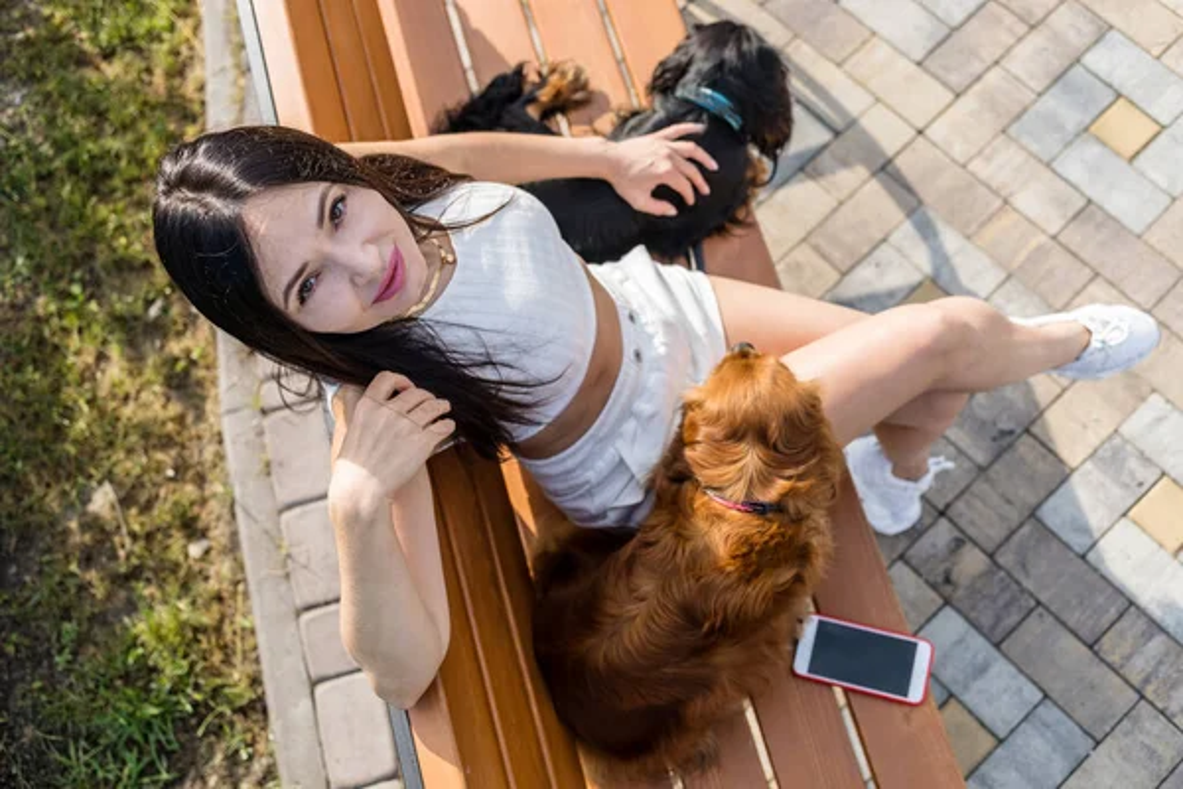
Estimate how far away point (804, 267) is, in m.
3.734
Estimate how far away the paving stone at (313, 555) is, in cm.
351.0
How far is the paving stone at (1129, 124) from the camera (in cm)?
372.5
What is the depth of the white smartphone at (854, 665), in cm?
247.5
